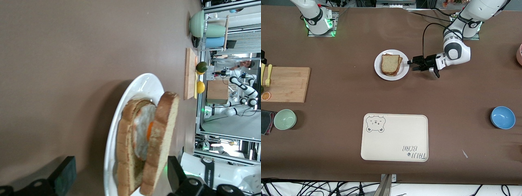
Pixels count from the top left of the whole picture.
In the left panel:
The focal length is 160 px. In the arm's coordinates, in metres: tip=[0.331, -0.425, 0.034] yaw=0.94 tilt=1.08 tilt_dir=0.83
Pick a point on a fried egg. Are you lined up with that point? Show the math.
Fried egg: at (142, 130)
Where the gripper would land if lowered straight down: (89, 150)
Offset right in the picture ≈ 0.080 m
Offset up in the picture ≈ 0.001 m
Picture right, in the arm's axes = (cos(yaw), sin(yaw)) = (cos(0.94), sin(0.94)) = (0.590, 0.808)
Picture up, in the arm's axes = (-sin(yaw), cos(yaw)) = (-0.808, 0.590)
Move = offset right × picture right + offset up × picture up = 0.080 × (0.590, 0.808) + 0.001 × (-0.808, 0.590) = (0.046, 0.065) m
Goal = tip + move = (0.331, -0.425) + (0.046, 0.065) = (0.377, -0.360) m
Distance to move = √(0.046² + 0.065²) = 0.080 m
Lined up (within 0.02 m)? 0.080 ≥ 0.02, so no
